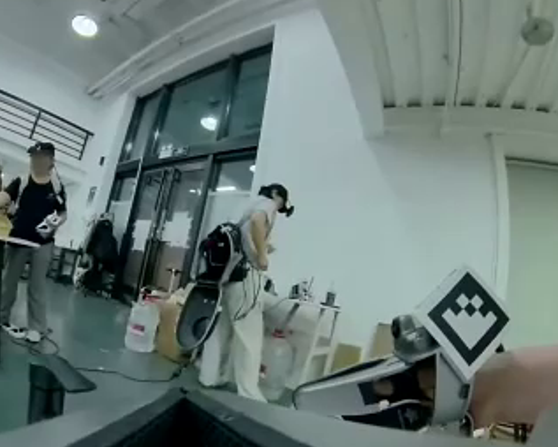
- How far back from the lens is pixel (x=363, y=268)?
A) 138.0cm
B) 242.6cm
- B) 242.6cm
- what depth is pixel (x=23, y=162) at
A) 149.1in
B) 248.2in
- A) 149.1in
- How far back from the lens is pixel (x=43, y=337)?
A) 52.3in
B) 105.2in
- A) 52.3in
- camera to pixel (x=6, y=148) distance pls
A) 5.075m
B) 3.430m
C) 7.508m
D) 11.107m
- B) 3.430m
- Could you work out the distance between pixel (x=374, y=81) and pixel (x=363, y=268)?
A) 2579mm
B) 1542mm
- B) 1542mm
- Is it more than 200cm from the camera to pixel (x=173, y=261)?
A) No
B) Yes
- B) Yes
